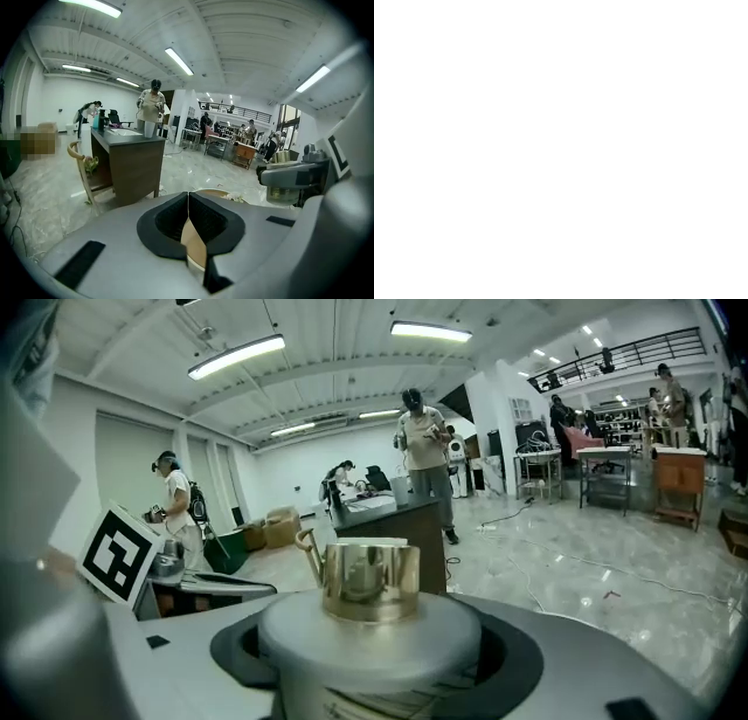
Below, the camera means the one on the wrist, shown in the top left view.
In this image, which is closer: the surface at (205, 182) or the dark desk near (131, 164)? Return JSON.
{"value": "dark desk near (131, 164)"}
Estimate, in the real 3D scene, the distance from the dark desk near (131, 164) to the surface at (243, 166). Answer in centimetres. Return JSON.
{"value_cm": 348.2}
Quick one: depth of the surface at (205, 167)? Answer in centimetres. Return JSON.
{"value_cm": 221.8}
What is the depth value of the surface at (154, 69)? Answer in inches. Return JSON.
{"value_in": 102.8}
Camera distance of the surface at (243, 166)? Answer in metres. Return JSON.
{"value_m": 2.951}
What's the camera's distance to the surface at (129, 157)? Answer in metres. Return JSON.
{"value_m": 0.496}
